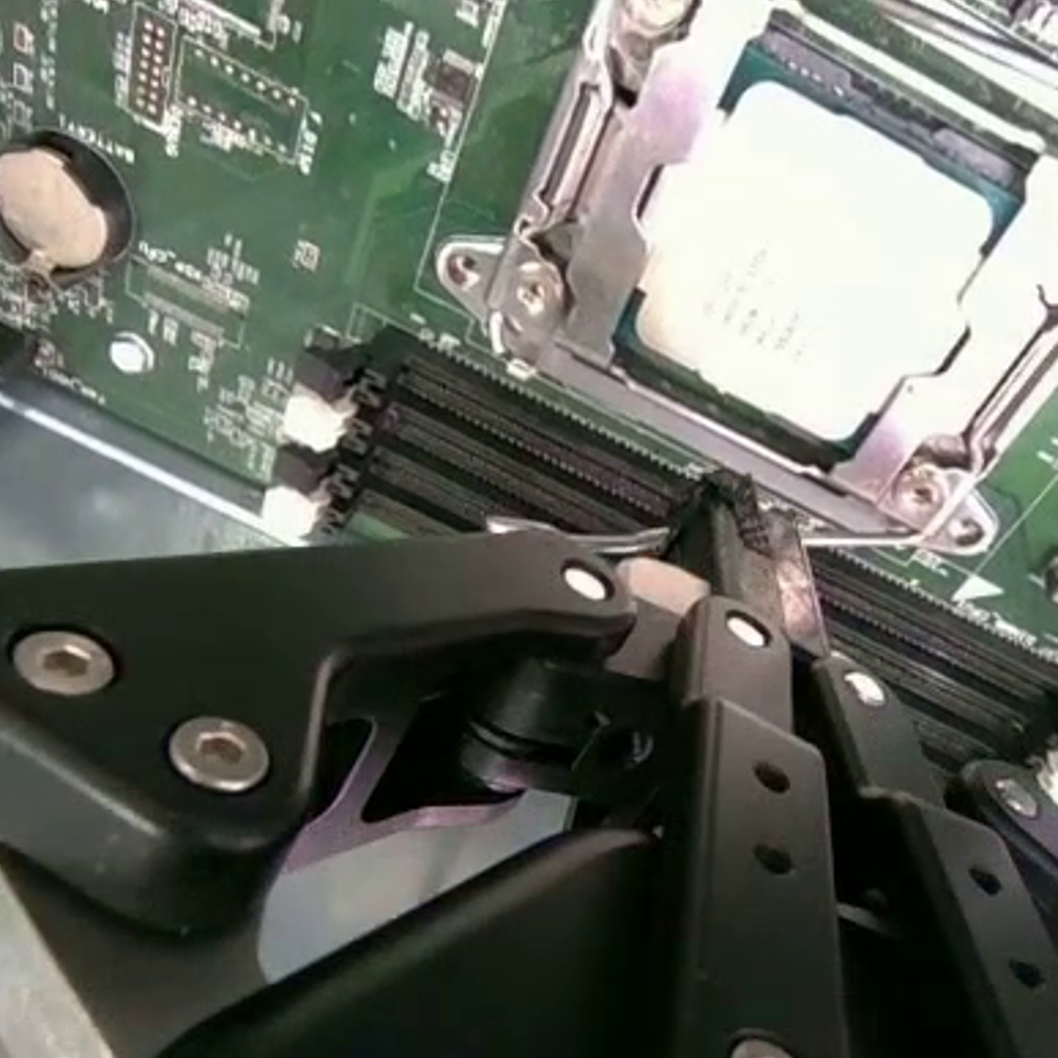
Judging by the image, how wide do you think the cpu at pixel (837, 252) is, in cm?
4.8

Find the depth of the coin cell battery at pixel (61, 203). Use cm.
17.8

